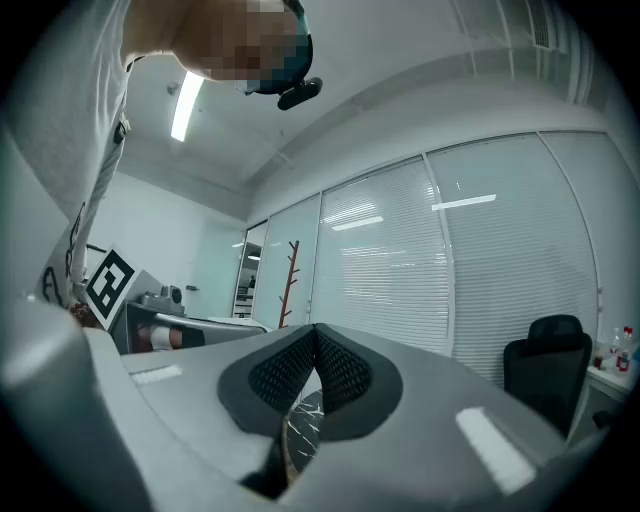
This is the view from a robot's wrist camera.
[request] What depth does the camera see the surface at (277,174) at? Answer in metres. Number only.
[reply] 3.052
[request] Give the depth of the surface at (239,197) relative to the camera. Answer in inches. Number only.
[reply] 133.9
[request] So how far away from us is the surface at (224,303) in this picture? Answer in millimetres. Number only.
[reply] 2996
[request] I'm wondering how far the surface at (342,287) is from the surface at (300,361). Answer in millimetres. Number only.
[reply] 1267
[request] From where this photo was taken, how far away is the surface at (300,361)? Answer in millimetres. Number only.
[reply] 84
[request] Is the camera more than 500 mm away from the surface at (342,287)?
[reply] yes
